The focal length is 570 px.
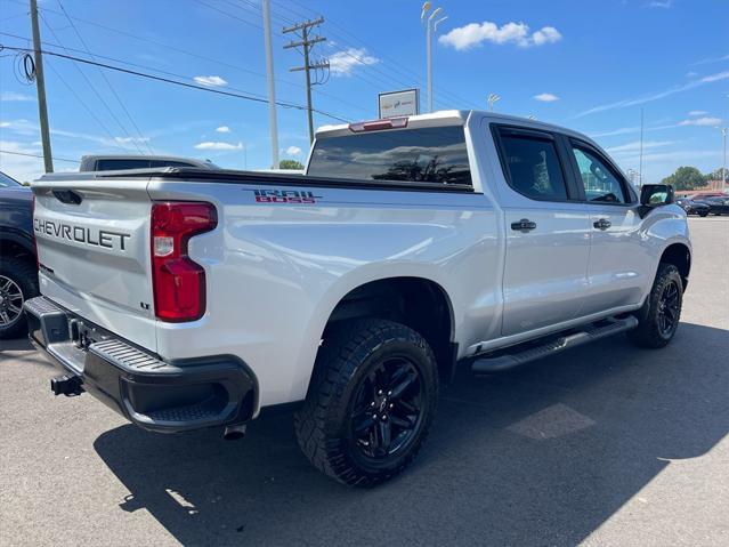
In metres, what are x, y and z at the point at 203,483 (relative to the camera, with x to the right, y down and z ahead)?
(-0.87, 1.13, 3.06)

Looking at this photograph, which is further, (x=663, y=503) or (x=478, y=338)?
(x=478, y=338)

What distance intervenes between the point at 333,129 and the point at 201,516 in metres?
2.95

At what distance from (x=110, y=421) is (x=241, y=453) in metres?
1.08

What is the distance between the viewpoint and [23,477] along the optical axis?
123 inches

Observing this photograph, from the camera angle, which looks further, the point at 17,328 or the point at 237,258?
the point at 17,328

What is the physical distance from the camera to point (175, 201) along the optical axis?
2237 mm

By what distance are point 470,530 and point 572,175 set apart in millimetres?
2833

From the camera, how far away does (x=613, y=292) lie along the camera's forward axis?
4787mm

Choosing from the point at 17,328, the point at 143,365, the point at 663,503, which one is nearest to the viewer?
the point at 143,365

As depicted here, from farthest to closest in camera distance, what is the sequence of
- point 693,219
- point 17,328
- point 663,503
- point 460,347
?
point 693,219 > point 17,328 > point 460,347 > point 663,503

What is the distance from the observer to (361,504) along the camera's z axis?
2.88 m

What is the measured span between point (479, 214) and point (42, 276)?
106 inches

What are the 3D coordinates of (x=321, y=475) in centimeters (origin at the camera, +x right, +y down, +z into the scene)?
(-24, 113, 316)

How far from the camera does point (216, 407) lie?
2399 mm

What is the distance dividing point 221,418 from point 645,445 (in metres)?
2.68

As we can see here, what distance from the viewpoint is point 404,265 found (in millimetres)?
3000

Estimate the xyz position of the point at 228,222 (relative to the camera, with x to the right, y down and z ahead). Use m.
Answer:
(-0.55, -0.21, 2.30)

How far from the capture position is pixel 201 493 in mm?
2960

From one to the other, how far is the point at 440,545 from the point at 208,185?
1.86 m

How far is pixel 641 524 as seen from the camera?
272cm

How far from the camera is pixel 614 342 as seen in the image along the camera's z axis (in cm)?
606

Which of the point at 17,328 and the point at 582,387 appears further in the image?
the point at 17,328
